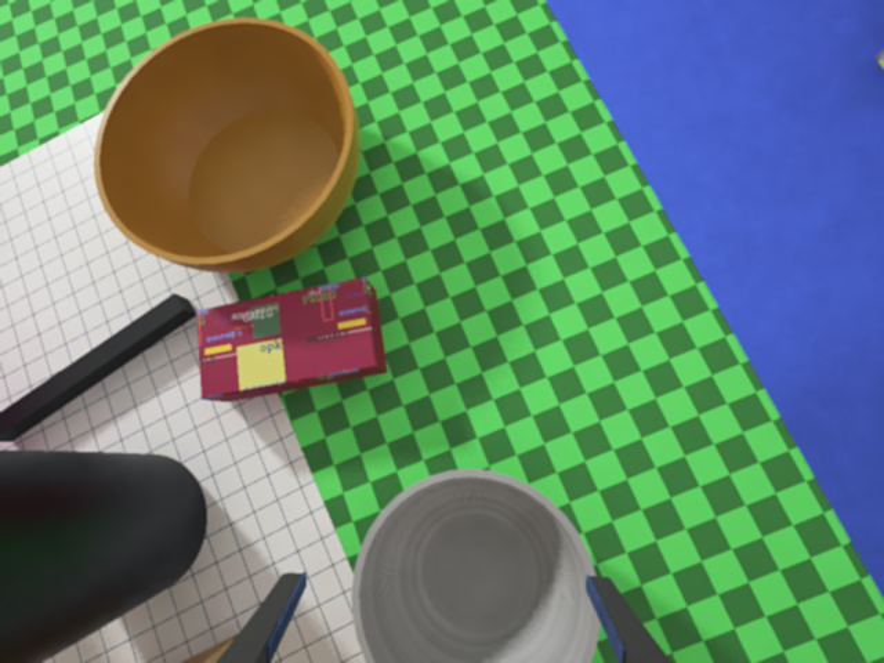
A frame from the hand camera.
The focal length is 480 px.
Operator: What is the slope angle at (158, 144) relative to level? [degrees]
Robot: 64
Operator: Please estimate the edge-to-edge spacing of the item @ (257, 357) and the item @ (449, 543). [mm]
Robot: 54
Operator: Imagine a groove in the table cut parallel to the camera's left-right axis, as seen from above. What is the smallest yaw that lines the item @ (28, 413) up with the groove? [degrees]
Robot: 34
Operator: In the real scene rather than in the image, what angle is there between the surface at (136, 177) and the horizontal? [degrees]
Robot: 73
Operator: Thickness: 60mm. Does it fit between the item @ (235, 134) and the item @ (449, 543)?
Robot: yes
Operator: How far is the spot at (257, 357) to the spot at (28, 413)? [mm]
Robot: 129
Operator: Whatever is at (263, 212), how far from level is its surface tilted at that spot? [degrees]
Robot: 0
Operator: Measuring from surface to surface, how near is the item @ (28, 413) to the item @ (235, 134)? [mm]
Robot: 19
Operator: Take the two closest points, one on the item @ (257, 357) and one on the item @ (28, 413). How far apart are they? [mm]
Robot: 15
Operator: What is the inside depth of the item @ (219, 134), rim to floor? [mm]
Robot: 43
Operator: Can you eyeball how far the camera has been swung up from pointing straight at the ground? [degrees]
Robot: 13
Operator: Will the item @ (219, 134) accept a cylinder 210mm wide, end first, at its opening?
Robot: no
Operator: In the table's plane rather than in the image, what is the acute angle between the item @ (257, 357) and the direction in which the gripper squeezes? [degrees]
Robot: 10
